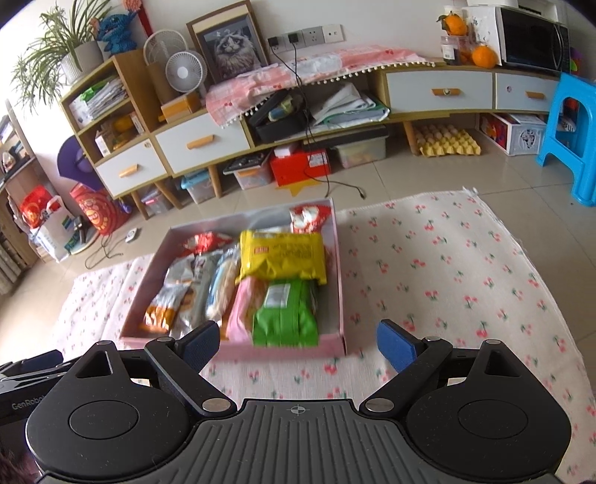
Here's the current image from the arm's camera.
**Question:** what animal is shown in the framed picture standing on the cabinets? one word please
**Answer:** cat

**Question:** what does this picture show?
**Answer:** it shows a home room seen from behind a dark gripper, with a box of packaged goods on a patterned cloth and a row of low cabinets at the back.

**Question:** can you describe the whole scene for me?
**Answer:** a robot gripper is in front of an open box full of colourful packets, which sits on a white cloth with a small red print. behind it are low wooden cabinets with white drawers, holding things like fans, a framed animal picture and a microwave. there's also a potted plant on the left and a blue plastic stool on the right.

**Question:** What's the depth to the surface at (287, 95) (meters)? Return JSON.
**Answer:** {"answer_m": 0.873}

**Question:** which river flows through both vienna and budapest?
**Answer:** the danube flows through both cities.

